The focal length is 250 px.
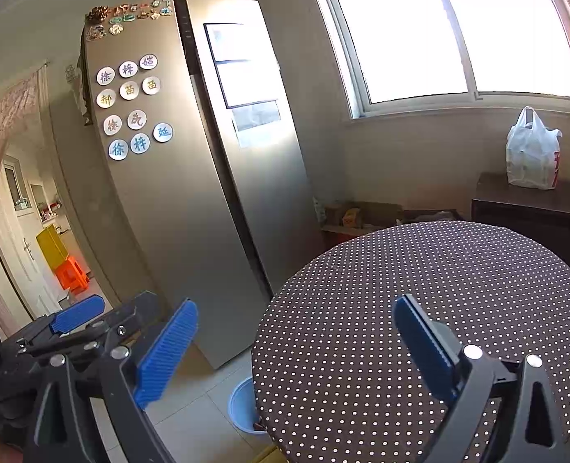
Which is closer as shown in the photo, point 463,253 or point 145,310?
point 145,310

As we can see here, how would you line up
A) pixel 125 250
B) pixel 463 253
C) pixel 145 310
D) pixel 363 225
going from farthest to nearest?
1. pixel 363 225
2. pixel 125 250
3. pixel 463 253
4. pixel 145 310

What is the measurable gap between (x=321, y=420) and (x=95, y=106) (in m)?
0.94

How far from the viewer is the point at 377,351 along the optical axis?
264 mm

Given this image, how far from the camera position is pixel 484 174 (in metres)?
0.88

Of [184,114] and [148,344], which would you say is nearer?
[148,344]

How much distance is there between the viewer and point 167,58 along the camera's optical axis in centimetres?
68.9

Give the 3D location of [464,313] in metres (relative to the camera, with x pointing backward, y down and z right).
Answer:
(-0.261, 0.110, 0.237)

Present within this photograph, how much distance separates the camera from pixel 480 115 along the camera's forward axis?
82.7 centimetres

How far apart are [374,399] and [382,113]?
140.0cm

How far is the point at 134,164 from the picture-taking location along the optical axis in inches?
28.04

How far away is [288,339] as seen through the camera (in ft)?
1.07

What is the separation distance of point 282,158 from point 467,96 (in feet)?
3.40

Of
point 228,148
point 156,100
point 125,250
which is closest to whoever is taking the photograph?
point 156,100

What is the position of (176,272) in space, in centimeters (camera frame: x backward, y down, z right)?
(-89.4, 15.5, -41.5)

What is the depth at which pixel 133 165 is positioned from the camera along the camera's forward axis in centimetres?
71.0

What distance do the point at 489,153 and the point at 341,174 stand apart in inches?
37.36

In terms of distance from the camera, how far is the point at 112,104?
1.973ft

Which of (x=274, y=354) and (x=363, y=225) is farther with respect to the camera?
(x=363, y=225)

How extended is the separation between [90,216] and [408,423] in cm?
157.8

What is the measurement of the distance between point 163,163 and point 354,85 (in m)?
1.20

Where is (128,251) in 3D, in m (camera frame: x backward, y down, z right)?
(-1.340, 0.123, -0.967)

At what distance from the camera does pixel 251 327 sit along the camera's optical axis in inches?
46.59
